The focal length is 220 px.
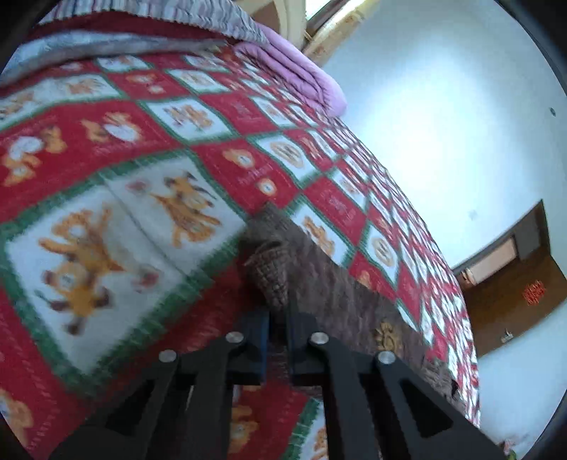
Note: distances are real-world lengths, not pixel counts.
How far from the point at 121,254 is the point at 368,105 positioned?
6.613 ft

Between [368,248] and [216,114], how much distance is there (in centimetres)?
25.7

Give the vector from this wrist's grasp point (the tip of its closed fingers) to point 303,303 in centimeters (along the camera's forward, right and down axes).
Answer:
(1.5, 1.9, 0.8)

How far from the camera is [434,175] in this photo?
1545 mm

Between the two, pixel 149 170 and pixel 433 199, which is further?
pixel 433 199

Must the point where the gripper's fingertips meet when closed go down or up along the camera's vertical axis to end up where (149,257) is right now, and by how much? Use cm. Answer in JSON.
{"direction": "up", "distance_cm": 2.6}

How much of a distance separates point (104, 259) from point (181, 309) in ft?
0.148

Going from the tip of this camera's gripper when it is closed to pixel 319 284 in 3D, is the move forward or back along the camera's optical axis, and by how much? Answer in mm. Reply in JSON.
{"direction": "forward", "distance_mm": 37}

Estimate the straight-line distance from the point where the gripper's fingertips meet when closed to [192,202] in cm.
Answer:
8.1

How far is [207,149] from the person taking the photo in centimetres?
17.4

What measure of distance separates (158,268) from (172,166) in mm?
79

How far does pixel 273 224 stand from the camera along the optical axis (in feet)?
0.565

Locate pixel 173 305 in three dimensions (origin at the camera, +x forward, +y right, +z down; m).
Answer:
(0.092, -0.049, 0.031)

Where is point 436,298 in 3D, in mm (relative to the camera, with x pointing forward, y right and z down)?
(446, 422, 153)

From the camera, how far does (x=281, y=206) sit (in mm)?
201

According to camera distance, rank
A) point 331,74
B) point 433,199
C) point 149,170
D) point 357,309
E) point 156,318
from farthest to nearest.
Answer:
point 433,199
point 331,74
point 357,309
point 149,170
point 156,318

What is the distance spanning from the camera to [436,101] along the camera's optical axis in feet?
3.901

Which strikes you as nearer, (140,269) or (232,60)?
(140,269)

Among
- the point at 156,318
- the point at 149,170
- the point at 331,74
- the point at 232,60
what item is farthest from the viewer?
the point at 331,74

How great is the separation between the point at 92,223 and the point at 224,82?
34.4cm

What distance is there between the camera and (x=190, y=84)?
0.225m

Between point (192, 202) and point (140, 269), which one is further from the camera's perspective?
point (192, 202)

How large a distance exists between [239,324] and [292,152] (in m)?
0.261

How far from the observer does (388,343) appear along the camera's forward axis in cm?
18.7

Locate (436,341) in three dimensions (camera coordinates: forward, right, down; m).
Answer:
(0.318, 0.327, 0.207)

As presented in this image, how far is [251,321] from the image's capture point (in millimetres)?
86

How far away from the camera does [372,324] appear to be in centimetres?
18.6
